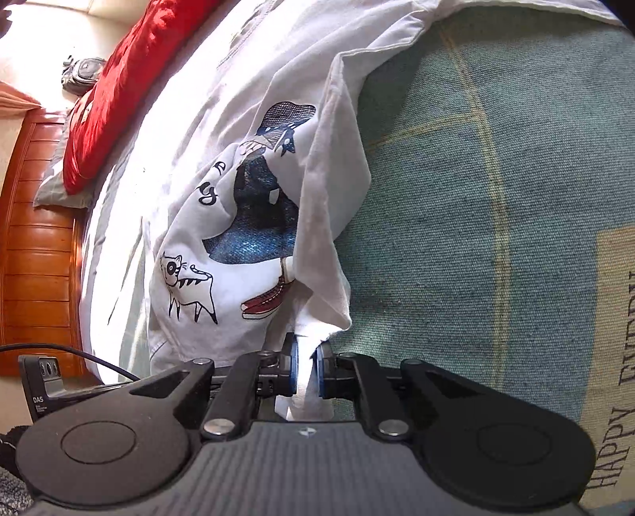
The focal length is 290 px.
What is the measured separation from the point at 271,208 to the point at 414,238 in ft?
0.25

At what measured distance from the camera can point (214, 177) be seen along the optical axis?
16.3 centimetres

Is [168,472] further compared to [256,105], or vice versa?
[256,105]

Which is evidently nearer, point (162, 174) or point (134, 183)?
point (162, 174)

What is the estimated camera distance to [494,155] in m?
0.12

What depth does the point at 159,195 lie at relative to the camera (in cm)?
36.9

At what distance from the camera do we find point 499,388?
11.2 centimetres

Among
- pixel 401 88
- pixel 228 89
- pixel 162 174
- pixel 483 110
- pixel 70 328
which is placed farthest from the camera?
pixel 70 328

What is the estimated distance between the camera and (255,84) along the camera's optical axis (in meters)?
0.24

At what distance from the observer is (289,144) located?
14.7 cm

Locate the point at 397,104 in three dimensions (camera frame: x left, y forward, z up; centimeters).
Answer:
(-5.5, 15.1, 10.1)

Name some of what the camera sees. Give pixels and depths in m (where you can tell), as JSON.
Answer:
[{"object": "green checked bedcover", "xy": [495, 178], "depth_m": 0.117}, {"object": "wooden headboard", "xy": [35, 246]}]

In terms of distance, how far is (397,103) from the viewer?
0.495ft

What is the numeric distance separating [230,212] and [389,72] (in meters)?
0.14

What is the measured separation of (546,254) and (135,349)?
21.57 inches

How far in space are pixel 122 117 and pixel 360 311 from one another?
0.87m

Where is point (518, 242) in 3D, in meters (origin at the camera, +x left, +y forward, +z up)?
(-0.097, 0.110, 0.014)

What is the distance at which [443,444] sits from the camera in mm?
47
